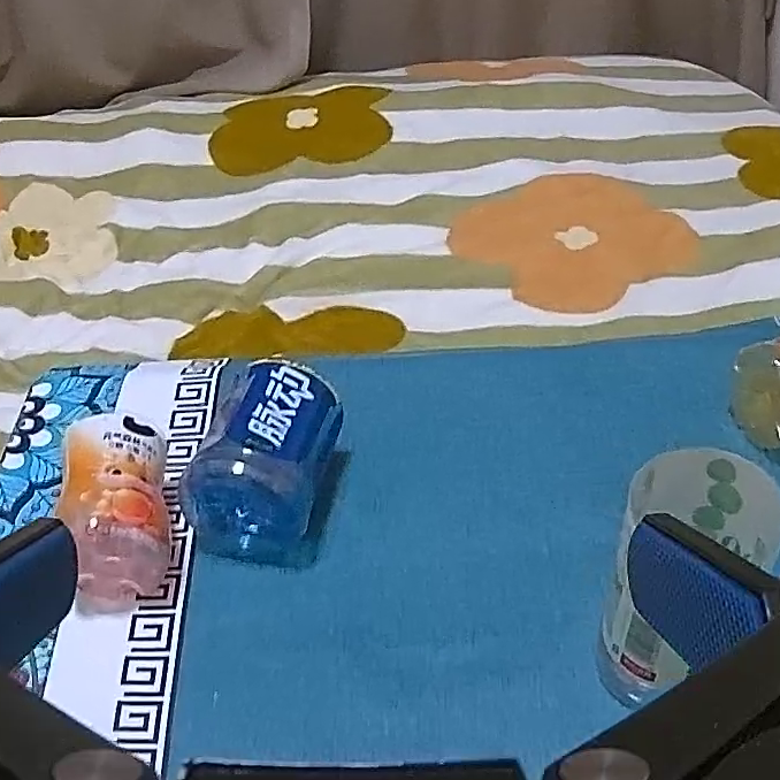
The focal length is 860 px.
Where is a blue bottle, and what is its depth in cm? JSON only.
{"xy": [251, 484], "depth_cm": 39.1}
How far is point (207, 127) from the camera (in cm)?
123.0
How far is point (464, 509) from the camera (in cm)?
43.1
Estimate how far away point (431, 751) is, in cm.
32.6
